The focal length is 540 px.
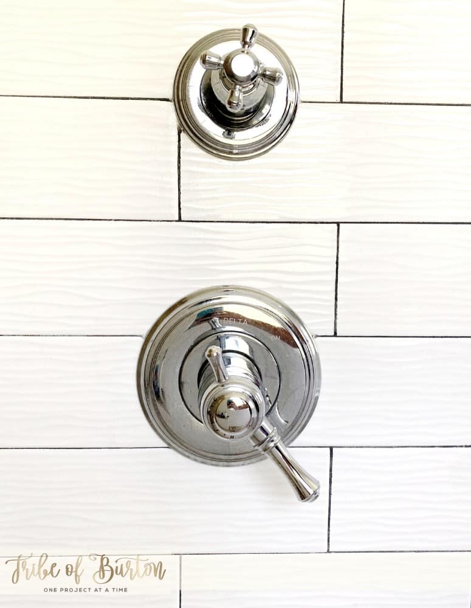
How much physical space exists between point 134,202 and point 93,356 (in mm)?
213

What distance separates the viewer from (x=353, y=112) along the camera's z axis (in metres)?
0.69

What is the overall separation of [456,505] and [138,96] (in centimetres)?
72

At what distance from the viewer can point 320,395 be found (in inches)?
29.4

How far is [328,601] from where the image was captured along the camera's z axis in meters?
0.79

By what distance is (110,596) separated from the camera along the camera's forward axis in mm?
774

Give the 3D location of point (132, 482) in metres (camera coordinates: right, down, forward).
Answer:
(-0.14, 0.25, 0.75)

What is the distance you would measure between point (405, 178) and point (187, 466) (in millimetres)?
491

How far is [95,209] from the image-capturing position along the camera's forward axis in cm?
70

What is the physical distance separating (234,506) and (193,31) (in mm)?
635

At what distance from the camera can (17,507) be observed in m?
0.76

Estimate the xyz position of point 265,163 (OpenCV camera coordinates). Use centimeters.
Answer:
(4, -18, 70)

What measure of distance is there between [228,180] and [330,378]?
302mm

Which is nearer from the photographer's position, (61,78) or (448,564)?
(61,78)

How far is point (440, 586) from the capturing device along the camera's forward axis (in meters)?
0.80

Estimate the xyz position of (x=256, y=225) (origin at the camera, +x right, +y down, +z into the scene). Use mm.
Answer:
(28, -103, 709)

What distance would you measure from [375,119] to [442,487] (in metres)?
0.52

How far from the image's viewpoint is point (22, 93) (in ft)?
2.21

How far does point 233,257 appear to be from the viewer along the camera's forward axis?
0.71 meters
